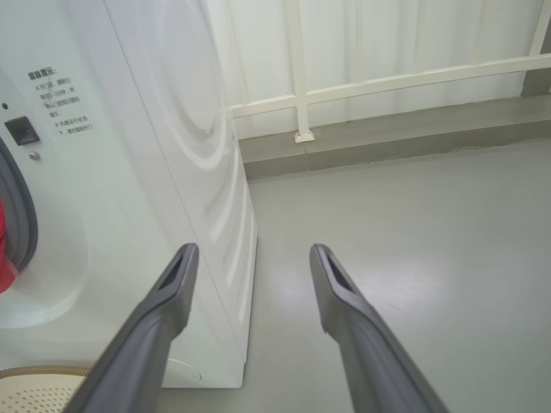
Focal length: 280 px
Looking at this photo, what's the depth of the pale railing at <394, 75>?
118.1 cm
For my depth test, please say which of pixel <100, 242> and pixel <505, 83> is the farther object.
pixel <505, 83>
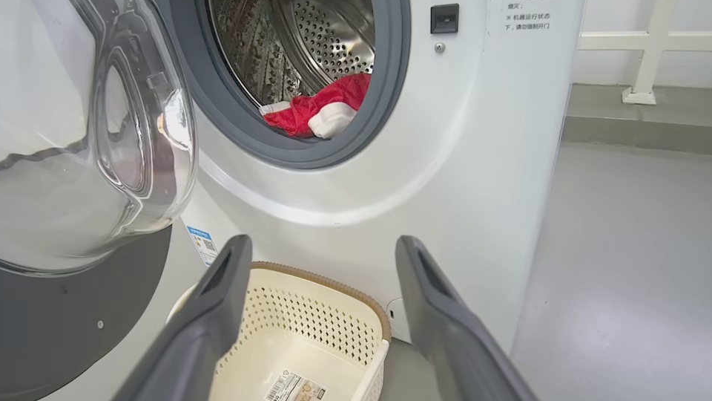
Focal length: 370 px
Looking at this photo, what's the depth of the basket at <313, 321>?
59.9 cm
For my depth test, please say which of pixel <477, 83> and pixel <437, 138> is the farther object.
pixel <437, 138>
